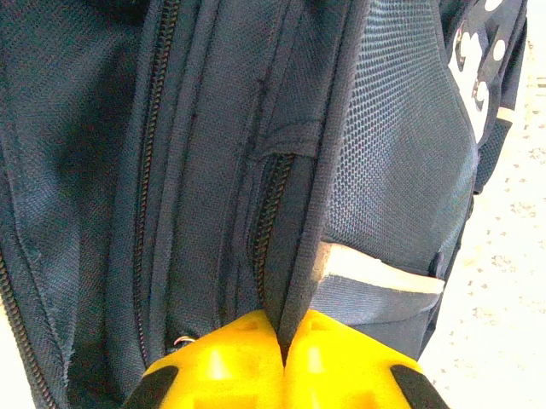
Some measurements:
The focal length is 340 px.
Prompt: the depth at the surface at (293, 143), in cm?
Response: Approximately 8.1 cm

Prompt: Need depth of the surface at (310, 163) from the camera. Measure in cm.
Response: Approximately 7.8 cm

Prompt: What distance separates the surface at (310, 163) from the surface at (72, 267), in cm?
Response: Approximately 9.1 cm

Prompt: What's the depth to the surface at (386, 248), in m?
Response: Approximately 0.135 m

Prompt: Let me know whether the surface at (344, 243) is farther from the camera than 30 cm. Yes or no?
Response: No

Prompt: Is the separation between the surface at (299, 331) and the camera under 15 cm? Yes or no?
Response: Yes

